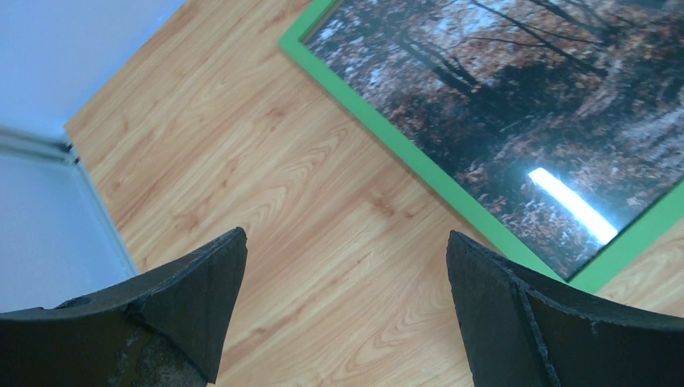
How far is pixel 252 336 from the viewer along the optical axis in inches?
16.57

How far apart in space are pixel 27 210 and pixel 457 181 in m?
0.57

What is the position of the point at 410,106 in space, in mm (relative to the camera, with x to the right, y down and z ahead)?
(70, -101, 388)

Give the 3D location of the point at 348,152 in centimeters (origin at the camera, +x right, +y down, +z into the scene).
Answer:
(0.1, -5.2, 41.3)

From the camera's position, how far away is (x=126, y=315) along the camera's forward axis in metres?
0.07

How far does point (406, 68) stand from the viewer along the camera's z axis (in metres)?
0.39

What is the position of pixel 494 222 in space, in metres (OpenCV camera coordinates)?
(0.144, 0.025, 0.343)

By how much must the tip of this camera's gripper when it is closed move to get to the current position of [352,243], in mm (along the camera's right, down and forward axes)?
(6, 36, 250)

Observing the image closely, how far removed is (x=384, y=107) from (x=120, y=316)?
1.190 feet

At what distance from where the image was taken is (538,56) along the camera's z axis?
0.36 metres

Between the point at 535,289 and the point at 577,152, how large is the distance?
31.3 cm

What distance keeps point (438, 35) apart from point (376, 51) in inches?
2.81

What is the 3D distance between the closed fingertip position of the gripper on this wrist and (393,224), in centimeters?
24.6

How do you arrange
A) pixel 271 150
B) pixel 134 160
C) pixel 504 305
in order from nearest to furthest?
pixel 504 305 → pixel 271 150 → pixel 134 160

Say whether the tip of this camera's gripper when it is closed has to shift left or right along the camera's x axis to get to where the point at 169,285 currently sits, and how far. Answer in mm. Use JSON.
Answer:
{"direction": "left", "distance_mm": 43}

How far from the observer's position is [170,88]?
49.7cm

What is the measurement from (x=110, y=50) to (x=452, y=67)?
0.48 meters

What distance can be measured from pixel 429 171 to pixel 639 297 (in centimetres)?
22.4

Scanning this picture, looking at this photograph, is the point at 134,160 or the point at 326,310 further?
the point at 134,160

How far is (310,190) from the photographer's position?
16.58 inches

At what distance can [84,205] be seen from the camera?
550mm

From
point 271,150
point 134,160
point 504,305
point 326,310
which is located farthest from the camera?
point 134,160

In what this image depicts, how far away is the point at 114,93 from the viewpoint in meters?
0.53

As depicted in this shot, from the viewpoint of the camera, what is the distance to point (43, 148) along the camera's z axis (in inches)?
21.50

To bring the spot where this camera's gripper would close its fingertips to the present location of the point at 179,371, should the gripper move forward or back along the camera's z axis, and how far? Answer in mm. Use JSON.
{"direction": "back", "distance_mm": 59}

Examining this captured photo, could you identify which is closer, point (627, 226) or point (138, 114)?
point (627, 226)
